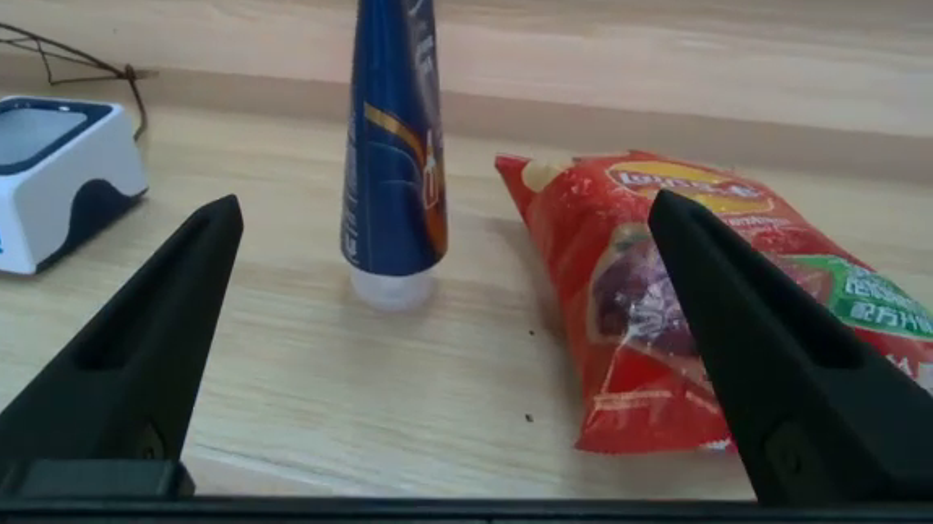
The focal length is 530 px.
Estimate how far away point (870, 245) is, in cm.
36.4
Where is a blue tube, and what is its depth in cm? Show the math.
Pixel: (399, 119)
Edge pixels: (348, 124), (440, 124)
Apparent size = 440 − 348 = 92 px
Actual size ≈ 3.9 cm
Distance = focal length × actual size ÷ apparent size = 530 × 3.9 ÷ 92 = 22.5 cm
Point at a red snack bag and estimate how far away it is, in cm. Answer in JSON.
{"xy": [627, 297], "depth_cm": 21.3}
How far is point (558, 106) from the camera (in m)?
0.556
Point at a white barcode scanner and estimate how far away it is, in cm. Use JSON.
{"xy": [8, 176], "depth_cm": 28.0}
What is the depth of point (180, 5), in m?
0.618
